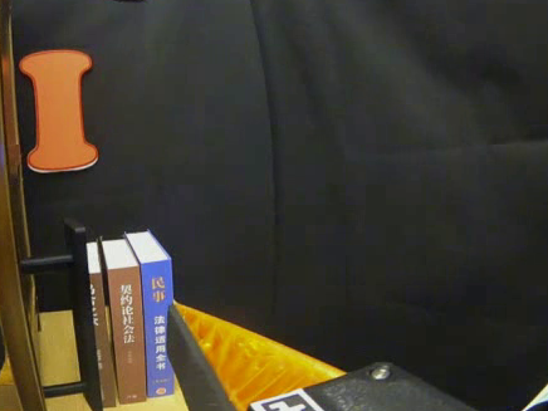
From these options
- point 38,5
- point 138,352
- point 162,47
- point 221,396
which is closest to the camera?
point 221,396

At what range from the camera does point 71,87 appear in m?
0.810

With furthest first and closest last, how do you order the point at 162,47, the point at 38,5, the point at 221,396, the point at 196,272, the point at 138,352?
the point at 196,272 → the point at 162,47 → the point at 38,5 → the point at 138,352 → the point at 221,396

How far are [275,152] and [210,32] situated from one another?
415 millimetres

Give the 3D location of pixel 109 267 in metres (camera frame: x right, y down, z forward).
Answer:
(-0.197, 0.092, 0.471)

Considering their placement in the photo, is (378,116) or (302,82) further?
(302,82)

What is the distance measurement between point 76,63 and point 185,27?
324 millimetres

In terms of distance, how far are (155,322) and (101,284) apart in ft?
0.341

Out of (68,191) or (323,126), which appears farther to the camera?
(323,126)

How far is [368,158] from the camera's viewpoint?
36.18 inches

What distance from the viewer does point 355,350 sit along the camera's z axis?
0.970m

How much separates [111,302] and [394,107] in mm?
701

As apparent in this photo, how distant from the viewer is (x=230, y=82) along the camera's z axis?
1033mm

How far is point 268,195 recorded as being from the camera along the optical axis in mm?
1127

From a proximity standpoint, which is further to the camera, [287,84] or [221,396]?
[287,84]

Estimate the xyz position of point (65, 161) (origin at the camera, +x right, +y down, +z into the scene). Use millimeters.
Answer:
(-481, -111, 838)

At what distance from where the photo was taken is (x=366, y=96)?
35.22 inches

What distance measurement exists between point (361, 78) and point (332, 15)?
19.7cm

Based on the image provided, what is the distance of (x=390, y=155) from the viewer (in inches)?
34.47

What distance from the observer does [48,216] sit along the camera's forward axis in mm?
841

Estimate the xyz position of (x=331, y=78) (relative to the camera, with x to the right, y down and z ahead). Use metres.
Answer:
(0.161, -0.332, 0.959)

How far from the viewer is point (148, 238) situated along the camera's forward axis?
0.612 meters

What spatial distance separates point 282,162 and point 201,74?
1.155ft
